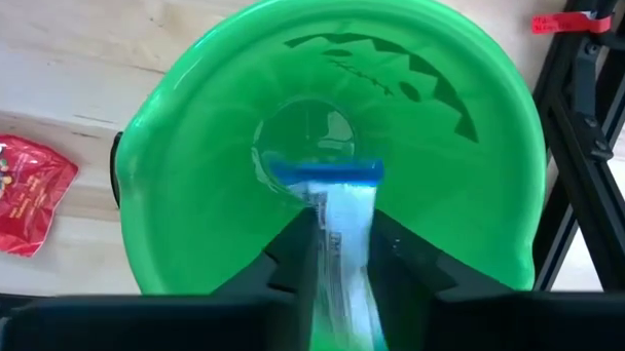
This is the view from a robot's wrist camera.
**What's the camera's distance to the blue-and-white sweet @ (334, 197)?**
Maybe 3.8 in.

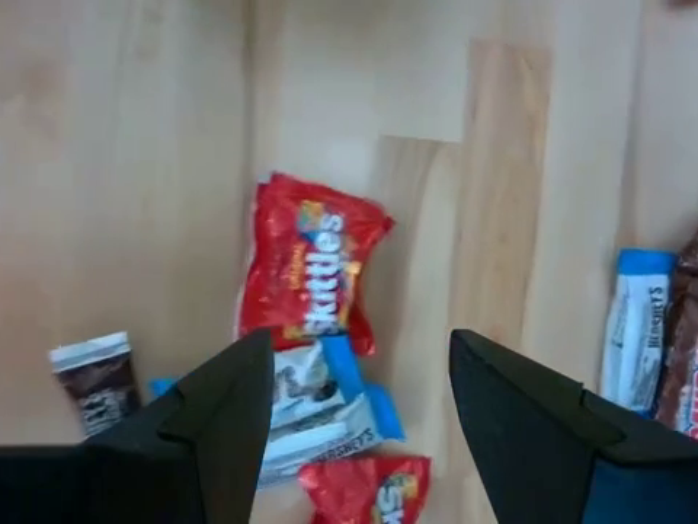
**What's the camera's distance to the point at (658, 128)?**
Maybe 9.7 in.

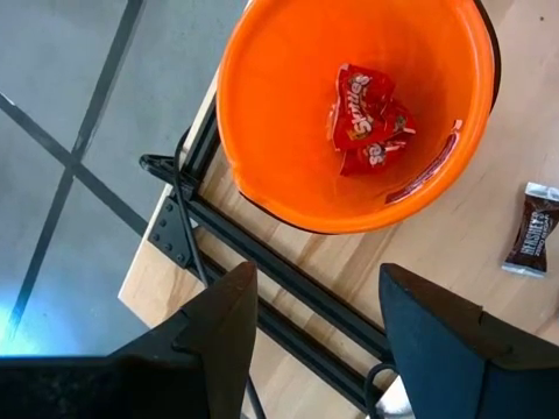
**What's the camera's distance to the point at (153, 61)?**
Maybe 58.0 in.

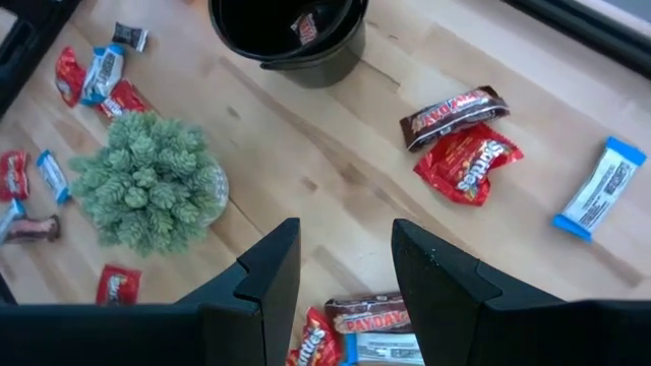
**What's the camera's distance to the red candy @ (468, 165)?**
Maybe 12.5 in.

